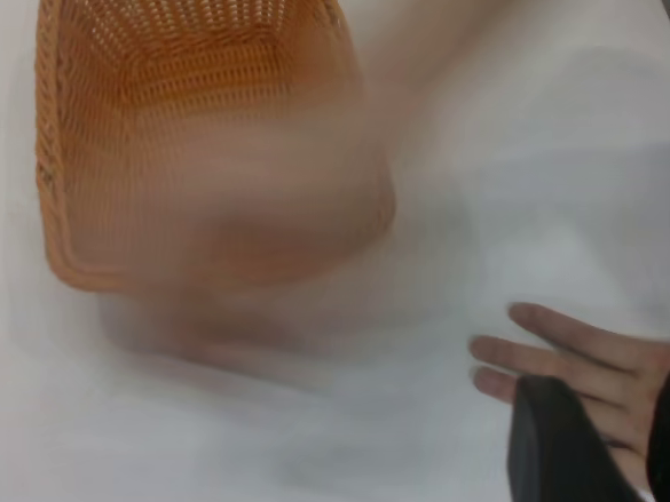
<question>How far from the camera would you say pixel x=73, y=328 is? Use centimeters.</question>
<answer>46</answer>
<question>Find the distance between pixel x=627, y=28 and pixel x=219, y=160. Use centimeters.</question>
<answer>36</answer>
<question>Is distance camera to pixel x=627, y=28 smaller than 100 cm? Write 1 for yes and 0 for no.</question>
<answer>1</answer>
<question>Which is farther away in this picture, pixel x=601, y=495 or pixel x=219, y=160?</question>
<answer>pixel x=219, y=160</answer>
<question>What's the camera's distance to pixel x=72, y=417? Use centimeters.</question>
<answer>43</answer>
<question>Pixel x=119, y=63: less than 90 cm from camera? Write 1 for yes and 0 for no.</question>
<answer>1</answer>
